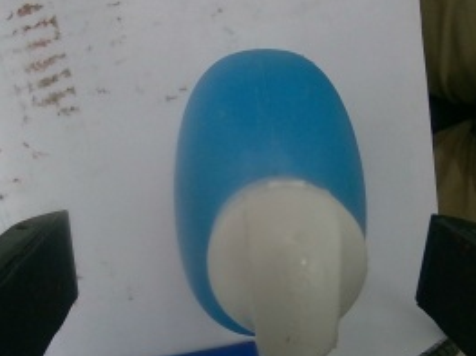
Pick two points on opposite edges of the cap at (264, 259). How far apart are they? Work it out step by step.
Real size ≈ 3.0 cm
Edge pixels: (212, 235), (353, 301)
Size in the image = √((353 − 212)² + (301 − 235)²) = 156 px
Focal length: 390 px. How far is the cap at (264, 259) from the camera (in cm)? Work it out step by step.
Distance = focal length × real size / size in the image = 390 × 3.0 / 156 = 7.5 cm
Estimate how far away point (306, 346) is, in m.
0.070
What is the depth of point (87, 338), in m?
0.291
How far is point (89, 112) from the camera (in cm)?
25.8
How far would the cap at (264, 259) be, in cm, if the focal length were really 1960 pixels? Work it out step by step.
Distance = focal length × real size / size in the image = 1960 × 3.0 / 156 = 37.7 cm
